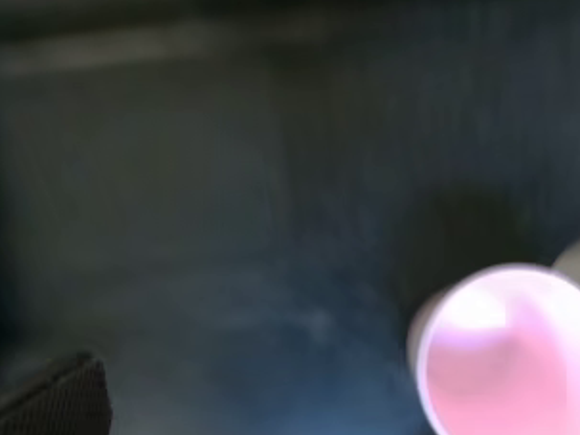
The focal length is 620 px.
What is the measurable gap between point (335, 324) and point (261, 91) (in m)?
0.119

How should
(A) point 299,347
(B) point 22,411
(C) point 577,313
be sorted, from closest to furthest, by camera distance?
(B) point 22,411 → (C) point 577,313 → (A) point 299,347

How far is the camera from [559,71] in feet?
1.027

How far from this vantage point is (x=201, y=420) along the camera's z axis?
29.2cm

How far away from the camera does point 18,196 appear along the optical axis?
0.987ft

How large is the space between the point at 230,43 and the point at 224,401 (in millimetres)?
172

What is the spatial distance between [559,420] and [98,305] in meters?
0.205

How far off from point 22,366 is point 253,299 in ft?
0.346

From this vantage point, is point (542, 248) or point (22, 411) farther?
point (542, 248)

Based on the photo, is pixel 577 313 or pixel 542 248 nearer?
pixel 577 313

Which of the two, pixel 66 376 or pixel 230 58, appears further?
pixel 230 58

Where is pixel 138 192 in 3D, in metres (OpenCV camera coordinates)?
(-0.070, -0.012, 0.303)

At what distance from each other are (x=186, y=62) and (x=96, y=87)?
4.3cm

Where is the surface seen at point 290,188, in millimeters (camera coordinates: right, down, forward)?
(1, -14, 304)

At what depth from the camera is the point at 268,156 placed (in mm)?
306

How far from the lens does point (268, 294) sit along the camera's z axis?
0.979 ft

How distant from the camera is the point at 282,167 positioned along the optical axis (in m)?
0.305

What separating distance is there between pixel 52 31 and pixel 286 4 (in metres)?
0.110

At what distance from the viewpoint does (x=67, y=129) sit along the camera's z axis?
305 mm

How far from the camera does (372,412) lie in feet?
0.962

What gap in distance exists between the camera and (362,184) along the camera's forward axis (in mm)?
305

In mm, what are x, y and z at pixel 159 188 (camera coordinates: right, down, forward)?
(-60, -14, 303)

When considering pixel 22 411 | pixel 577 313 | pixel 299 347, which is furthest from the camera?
pixel 299 347
